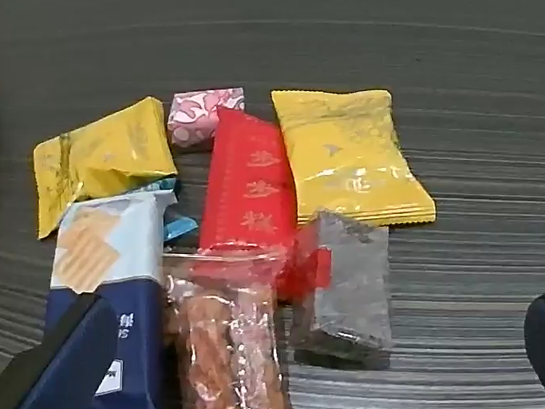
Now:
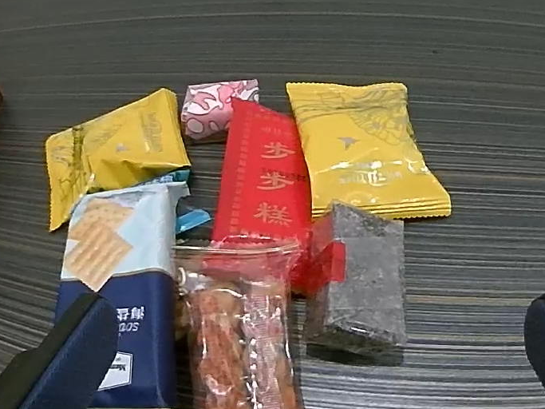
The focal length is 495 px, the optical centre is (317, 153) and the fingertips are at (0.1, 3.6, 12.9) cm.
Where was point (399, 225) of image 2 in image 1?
[384, 232]
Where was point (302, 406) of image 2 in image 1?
out of view
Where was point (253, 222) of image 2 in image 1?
[239, 230]
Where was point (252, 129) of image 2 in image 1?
[238, 138]
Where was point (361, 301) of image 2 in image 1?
[347, 307]
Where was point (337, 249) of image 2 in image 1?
[322, 256]
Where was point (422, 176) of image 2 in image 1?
[407, 182]
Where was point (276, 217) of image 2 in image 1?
[262, 225]
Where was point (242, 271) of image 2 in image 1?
[230, 278]
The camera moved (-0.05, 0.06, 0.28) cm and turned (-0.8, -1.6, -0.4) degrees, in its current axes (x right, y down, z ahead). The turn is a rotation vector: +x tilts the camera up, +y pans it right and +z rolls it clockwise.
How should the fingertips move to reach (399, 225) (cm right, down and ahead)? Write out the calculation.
In image 1: (384, 232)
Lens distortion: small
Without the rotation = (384, 232) rotated by (0.8, 1.6, 0.4) degrees = (397, 226)
Disparity in x = 397 - 399 = -2 px, too small to triangulate
Depth ~ 21.6 cm
Right of the camera = (x - centre x) * depth / focal length = (399 - 317) * 21.6 / 495 = 3.6 cm
Down from the camera = (y - centre y) * depth / focal length = (225 - 153) * 21.6 / 495 = 3.1 cm
From the fingertips = (right, down, depth) - fingertips = (3.6, 3.1, 21.6) - (0.1, 3.6, 12.9) = (3.5, -0.5, 8.7) cm
Between the fingers? no
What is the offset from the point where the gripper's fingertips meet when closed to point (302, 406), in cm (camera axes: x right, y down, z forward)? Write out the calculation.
In image 1: out of view, so can't triangulate
Depth ~ 18.1 cm
Right of the camera ~ -0.6 cm
Down from the camera ~ 10.2 cm
From the fingertips = (right, down, depth) - fingertips = (-0.6, 10.2, 18.1) - (0.1, 3.6, 12.9) = (-0.7, 6.6, 5.2) cm
Between the fingers? no
